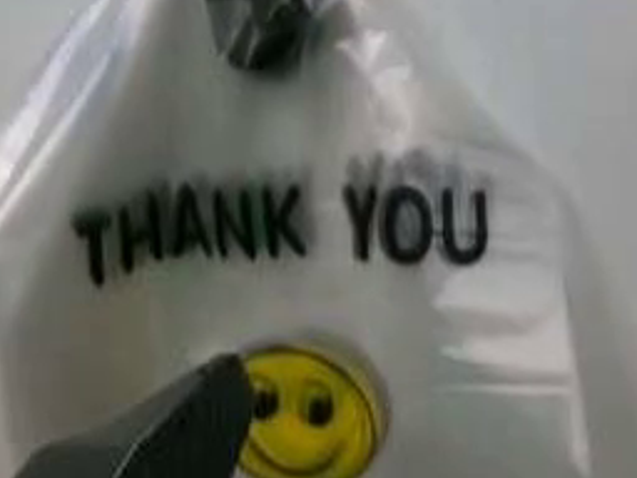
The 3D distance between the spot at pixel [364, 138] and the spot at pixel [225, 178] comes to 88 mm.
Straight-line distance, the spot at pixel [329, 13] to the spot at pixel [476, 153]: 93 mm.
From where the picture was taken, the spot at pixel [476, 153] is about 421 mm away.
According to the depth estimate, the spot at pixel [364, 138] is 428 mm from the camera.
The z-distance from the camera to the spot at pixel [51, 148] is 442 mm.
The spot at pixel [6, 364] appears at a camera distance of 448 mm.
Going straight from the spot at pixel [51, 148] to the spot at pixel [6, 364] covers 85 mm.
